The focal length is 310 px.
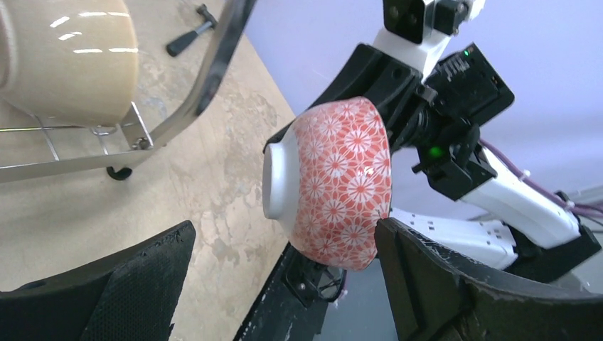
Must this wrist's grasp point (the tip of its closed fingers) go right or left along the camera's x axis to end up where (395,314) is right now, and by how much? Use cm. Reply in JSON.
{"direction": "right", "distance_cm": 4.3}

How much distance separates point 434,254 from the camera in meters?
0.10

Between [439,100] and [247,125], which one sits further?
[247,125]

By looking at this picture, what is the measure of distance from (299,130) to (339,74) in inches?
3.79

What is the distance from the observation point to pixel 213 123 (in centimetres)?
46.8

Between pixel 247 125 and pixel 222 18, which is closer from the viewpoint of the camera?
pixel 222 18

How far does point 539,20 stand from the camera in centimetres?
52.6

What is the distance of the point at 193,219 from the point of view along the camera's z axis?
371 mm

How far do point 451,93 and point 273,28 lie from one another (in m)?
0.49

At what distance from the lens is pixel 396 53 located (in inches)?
9.69

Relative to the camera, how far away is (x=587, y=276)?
491 millimetres

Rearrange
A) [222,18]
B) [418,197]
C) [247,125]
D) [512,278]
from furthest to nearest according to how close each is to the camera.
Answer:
[418,197]
[247,125]
[222,18]
[512,278]

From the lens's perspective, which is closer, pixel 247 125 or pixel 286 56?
pixel 247 125

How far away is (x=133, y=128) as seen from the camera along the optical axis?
27.5 centimetres

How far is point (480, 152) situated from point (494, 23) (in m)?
0.35

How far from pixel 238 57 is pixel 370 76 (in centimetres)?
42.9

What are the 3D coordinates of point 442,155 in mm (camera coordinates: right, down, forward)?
(143, -18, 320)

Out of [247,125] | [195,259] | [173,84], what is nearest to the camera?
[195,259]

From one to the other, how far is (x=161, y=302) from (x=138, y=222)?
9.33 inches

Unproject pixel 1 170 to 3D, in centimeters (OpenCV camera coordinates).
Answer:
(-22.4, -0.2, 22.3)

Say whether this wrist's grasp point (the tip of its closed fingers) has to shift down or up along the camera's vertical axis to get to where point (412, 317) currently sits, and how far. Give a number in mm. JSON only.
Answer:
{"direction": "down", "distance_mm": 25}

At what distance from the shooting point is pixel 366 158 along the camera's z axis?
15.5 centimetres

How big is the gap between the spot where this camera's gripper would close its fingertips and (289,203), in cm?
2.7

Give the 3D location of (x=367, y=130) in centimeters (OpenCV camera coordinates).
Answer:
(3.2, -2.3, 16.1)

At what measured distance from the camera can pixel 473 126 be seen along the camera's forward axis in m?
0.30

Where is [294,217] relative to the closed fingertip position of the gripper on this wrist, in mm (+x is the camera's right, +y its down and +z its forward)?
(1, 0, 25)

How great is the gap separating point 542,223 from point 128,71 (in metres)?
0.49
